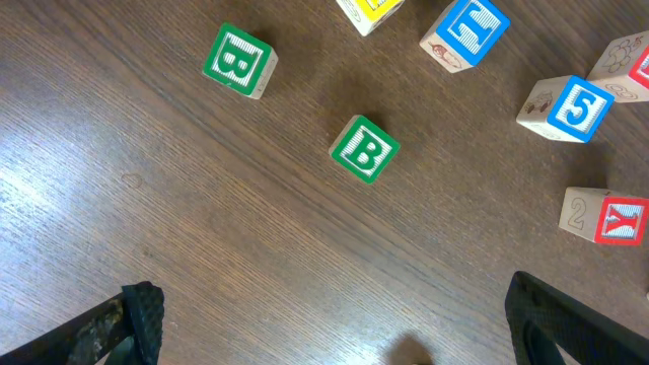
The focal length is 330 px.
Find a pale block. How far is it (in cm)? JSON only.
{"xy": [621, 70], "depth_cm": 19.2}
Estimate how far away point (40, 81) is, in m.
0.210
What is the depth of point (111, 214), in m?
0.228
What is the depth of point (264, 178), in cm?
22.5
